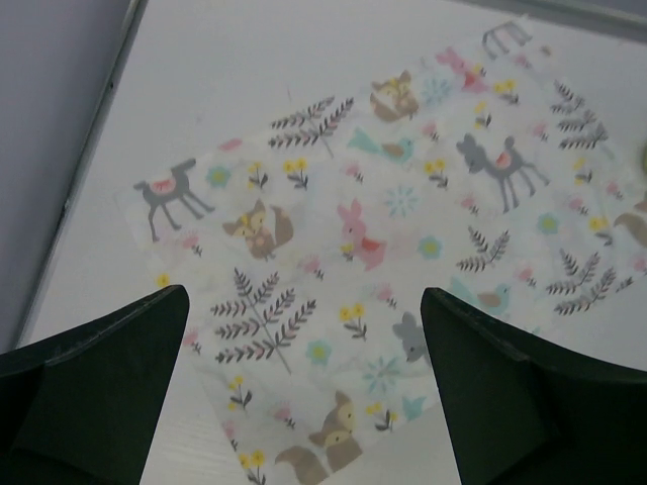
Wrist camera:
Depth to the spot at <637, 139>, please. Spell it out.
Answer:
Forty-eight centimetres
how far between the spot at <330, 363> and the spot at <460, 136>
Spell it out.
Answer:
Thirty centimetres
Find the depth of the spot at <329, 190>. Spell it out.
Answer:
Forty-three centimetres
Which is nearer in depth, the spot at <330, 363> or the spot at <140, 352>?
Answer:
The spot at <140, 352>
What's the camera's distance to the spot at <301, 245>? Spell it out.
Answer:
Forty-two centimetres
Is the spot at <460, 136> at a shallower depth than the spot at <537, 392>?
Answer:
No
